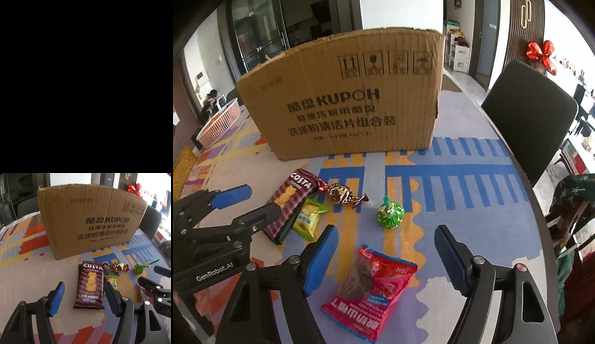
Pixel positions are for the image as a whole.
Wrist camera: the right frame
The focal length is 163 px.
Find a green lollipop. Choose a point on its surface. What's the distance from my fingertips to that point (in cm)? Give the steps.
Where the fingertips would meet: pixel (387, 227), depth ≈ 12.9 cm
Green lollipop: pixel (390, 214), depth ≈ 14.0 cm
Ahead = object depth - fingertip depth = 14.0 - 12.9 = 1.1 cm
Right of the fingertips ≈ 0.3 cm
Down from the fingertips ≈ -0.8 cm
Total distance = sqrt(ahead^2 + right^2 + down^2) = sqrt(1.1^2 + 0.3^2 + (-0.8)^2) = 1.4 cm
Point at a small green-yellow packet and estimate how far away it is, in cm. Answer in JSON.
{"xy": [308, 218], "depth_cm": 15.0}
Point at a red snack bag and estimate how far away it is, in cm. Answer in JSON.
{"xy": [373, 288], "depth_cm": 10.9}
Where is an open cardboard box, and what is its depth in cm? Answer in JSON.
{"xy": [347, 101], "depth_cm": 14.5}
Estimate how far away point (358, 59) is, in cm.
10.9
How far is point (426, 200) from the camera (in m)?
0.170
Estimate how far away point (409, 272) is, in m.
0.119
